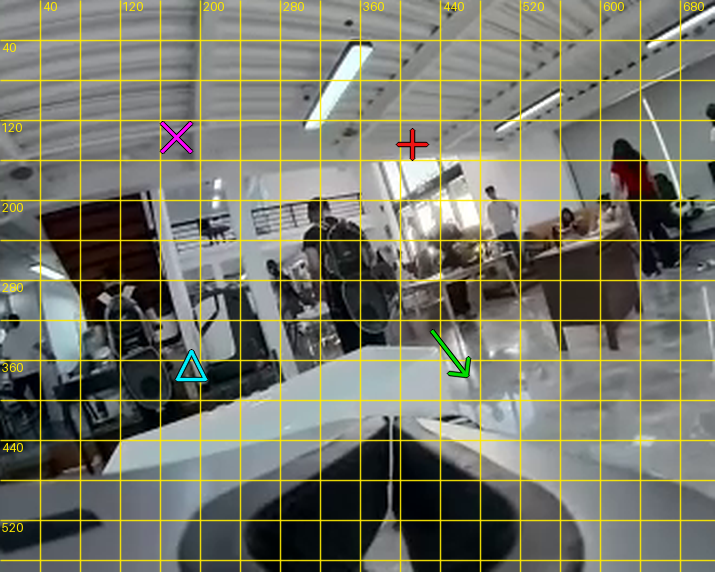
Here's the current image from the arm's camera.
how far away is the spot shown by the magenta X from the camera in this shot 9.9 ft.
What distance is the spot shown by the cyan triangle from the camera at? 11.7 ft.
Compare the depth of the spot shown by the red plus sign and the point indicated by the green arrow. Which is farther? The spot shown by the red plus sign.
